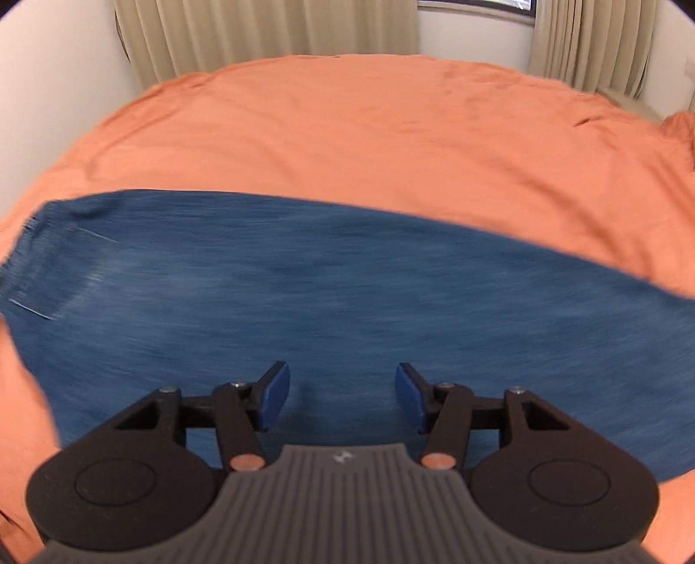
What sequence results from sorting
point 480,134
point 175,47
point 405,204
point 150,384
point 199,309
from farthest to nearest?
1. point 175,47
2. point 480,134
3. point 405,204
4. point 199,309
5. point 150,384

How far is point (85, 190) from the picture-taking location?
37.7 cm

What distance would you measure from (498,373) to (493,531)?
0.168 metres

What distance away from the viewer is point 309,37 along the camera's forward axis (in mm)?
987

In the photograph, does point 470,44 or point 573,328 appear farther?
point 470,44

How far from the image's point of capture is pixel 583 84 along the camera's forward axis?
900 mm

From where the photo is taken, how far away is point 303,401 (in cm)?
18.4

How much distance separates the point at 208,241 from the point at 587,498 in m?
0.303

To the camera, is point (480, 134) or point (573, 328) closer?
point (573, 328)

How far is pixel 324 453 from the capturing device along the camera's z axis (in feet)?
0.196

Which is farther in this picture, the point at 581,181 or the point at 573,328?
the point at 581,181

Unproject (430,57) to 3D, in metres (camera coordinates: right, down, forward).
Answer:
(0.195, -0.561, 0.600)

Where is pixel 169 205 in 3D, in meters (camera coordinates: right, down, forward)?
(-0.197, -0.097, 0.306)

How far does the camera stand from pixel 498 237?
24.7cm

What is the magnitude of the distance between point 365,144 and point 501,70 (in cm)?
53.5

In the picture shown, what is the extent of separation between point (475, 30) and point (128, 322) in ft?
5.107

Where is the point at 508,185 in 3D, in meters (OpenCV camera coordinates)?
(0.165, -0.111, 0.290)

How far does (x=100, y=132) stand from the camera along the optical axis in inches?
22.76

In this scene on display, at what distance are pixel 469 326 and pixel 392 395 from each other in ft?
0.236

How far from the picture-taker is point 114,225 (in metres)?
0.296

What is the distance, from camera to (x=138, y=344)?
212mm

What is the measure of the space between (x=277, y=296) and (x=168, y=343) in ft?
0.301

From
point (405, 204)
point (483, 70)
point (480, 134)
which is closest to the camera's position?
point (405, 204)
